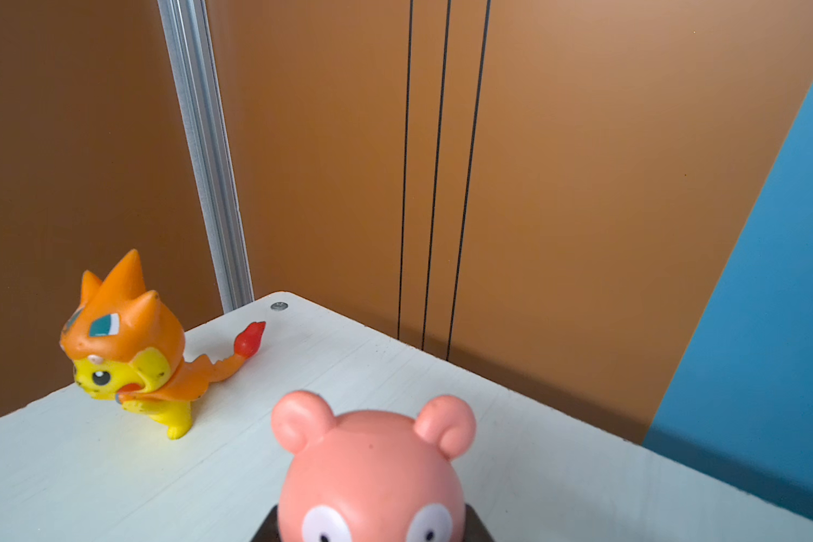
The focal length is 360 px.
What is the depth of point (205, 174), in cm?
56.4
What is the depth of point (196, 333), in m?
0.229
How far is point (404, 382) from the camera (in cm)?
19.1
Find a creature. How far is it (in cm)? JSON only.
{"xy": [371, 499], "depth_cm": 6.7}
